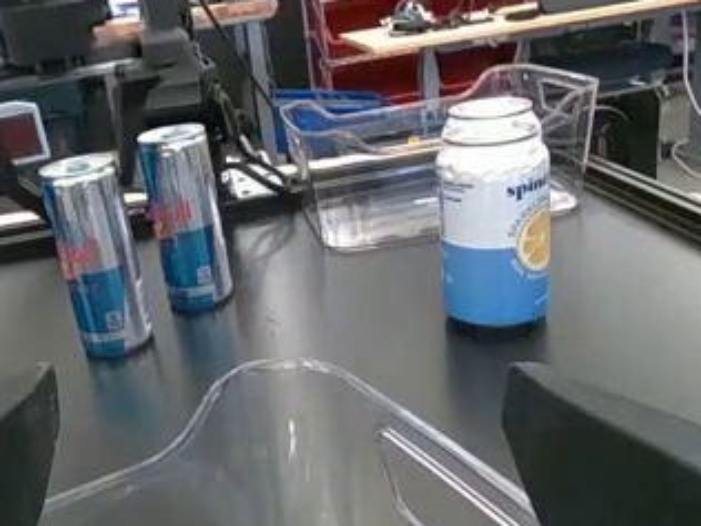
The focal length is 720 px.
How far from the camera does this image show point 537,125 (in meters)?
0.47

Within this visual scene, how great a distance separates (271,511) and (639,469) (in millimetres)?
282

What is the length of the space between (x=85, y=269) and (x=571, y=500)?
436 millimetres

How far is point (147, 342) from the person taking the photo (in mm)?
514

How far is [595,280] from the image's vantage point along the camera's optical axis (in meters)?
0.55

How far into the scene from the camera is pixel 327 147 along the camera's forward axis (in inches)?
25.47

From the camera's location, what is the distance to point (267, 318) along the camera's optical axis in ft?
1.75

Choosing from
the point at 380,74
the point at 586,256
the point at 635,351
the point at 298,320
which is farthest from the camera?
the point at 380,74

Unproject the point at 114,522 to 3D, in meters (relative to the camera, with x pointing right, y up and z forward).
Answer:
(-0.114, -0.127, 0.335)

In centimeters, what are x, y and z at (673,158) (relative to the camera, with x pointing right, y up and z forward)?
(117.1, 38.7, 293.0)

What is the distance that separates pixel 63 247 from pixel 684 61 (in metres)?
2.79

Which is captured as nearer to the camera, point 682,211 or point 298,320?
point 298,320

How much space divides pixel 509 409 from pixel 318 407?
315 mm

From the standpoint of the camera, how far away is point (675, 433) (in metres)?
0.09

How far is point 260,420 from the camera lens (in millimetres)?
411

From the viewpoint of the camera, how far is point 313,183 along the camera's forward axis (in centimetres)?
63.5

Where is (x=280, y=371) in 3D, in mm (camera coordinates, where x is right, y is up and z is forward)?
(-46, -69, 459)

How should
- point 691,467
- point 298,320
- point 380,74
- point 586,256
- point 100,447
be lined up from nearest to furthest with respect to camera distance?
point 691,467 → point 100,447 → point 298,320 → point 586,256 → point 380,74

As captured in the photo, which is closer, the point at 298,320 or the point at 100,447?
the point at 100,447

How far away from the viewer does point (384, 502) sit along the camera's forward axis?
1.130 feet

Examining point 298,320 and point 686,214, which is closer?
point 298,320

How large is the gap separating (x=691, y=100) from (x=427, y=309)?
2.65 metres

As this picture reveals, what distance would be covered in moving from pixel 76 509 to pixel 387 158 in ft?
1.30
